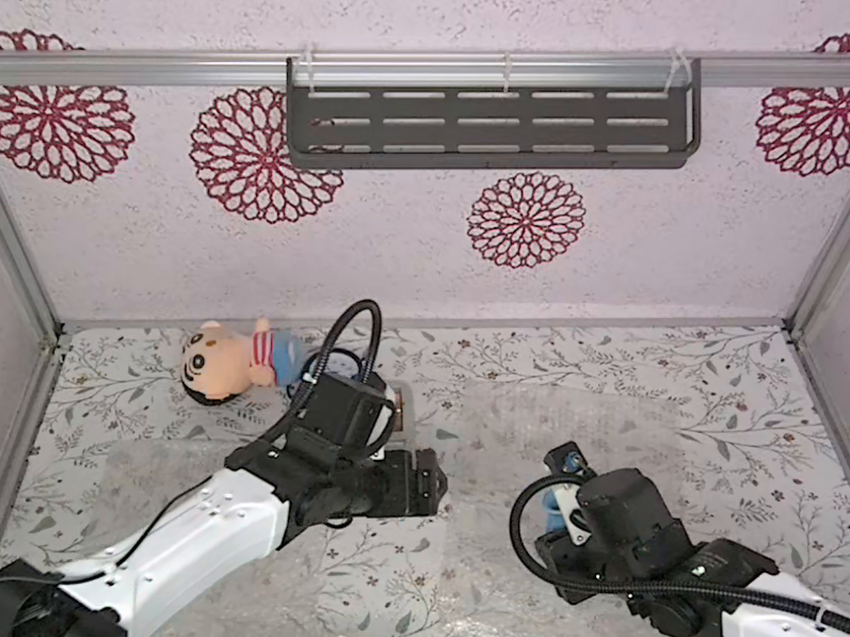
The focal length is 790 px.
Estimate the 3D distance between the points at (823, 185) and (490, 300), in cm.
49.2
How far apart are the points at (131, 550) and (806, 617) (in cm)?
45.8
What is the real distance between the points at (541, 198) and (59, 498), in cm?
77.5
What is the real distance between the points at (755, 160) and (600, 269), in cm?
25.7
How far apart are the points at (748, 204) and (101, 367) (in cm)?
96.8
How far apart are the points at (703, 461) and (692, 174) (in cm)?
39.3
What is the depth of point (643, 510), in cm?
64.4
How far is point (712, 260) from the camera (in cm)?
120.0
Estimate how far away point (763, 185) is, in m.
1.101
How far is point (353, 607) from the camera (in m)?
0.951
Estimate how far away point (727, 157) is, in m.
1.065
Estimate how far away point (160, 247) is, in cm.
116.7
